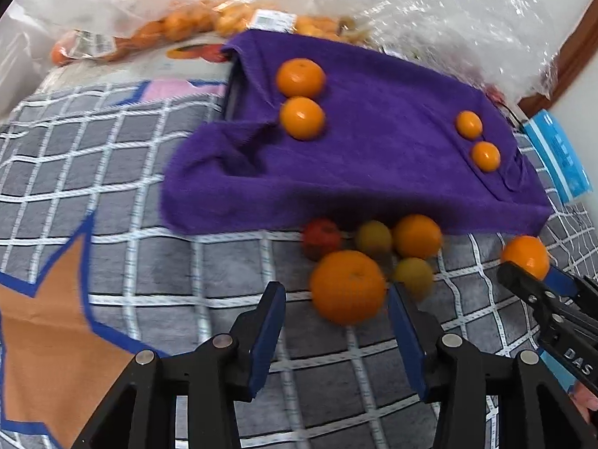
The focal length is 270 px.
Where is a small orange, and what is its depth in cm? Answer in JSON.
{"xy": [347, 284], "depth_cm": 13.0}
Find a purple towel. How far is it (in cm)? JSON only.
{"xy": [389, 157], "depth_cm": 22.3}
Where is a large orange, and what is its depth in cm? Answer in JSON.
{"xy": [524, 251], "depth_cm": 16.2}
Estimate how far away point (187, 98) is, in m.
0.189
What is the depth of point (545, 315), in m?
0.115
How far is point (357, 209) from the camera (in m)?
0.159
